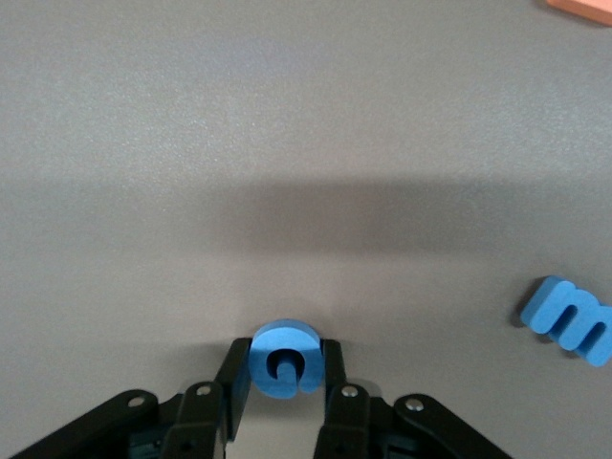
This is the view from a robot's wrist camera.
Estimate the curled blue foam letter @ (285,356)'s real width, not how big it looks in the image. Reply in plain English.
Close to 30 mm.
